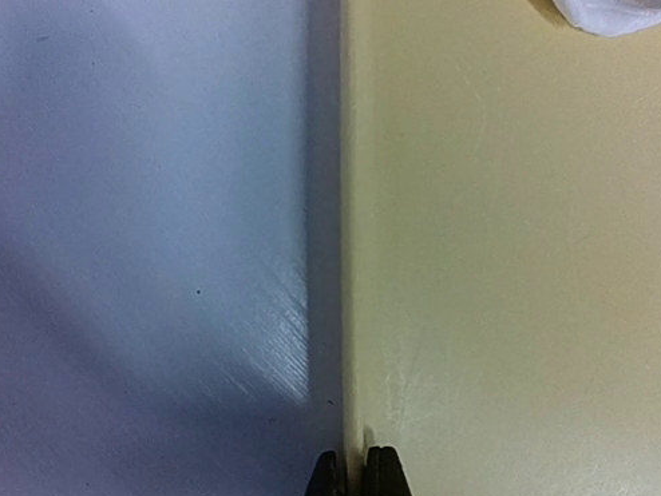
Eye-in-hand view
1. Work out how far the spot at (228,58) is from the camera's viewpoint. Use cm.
About 9.1cm.
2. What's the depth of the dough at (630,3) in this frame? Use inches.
It's roughly 4.3in from the lens.
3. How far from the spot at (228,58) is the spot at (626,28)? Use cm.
Close to 12.0cm.
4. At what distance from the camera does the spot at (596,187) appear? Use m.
Looks like 0.112m.
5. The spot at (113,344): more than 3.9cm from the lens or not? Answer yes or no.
yes
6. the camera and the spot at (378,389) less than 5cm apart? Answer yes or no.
no
